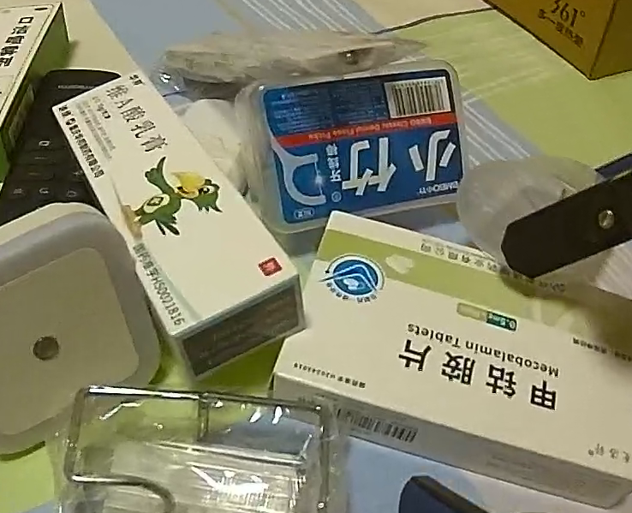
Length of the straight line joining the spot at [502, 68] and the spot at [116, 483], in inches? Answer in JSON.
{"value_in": 11.8}
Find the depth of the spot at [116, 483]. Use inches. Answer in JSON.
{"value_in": 6.0}
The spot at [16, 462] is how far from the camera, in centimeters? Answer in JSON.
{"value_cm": 17.2}
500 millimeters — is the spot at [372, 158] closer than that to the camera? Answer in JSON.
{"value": true}
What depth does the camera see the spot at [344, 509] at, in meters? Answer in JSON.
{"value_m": 0.175}
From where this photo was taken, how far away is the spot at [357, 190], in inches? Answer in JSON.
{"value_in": 8.9}
